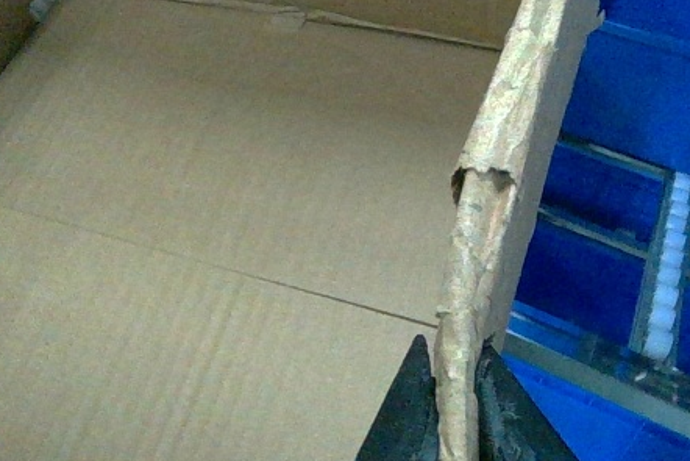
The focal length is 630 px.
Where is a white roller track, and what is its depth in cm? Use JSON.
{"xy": [661, 275], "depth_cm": 70.1}
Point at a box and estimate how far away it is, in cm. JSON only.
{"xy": [161, 289], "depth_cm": 27.9}
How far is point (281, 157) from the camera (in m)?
0.31
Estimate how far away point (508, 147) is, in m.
0.09
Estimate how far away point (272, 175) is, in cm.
30.2
